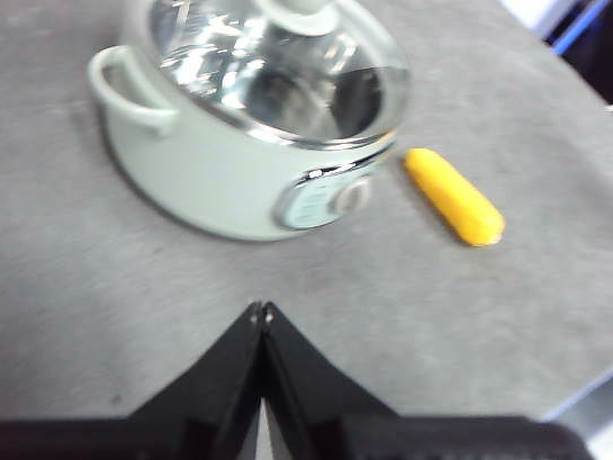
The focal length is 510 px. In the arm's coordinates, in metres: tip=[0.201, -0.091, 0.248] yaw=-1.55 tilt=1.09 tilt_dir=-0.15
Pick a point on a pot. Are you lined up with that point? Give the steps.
Pot: at (221, 161)
Going straight down, the gripper lands: below the picture
Offset right in the picture: about 0.012 m
Offset up in the picture: about 0.198 m
Picture right, in the arm's axes = (cos(yaw), sin(yaw)) = (cos(-1.55), sin(-1.55)) = (0.021, -1.000)
Picture up, in the arm's axes = (-sin(yaw), cos(yaw)) = (1.000, 0.021)
Move = offset right * picture right + offset up * picture up = 0.012 * (0.021, -1.000) + 0.198 * (1.000, 0.021) = (0.198, -0.008) m
New position = tip + move = (0.201, -0.091) + (0.198, -0.008) = (0.399, -0.099) m
Length of the move = sqrt(0.198^2 + (-0.008)^2) = 0.198 m
Lined up (within 0.02 m)? 0.198 >= 0.02, so no
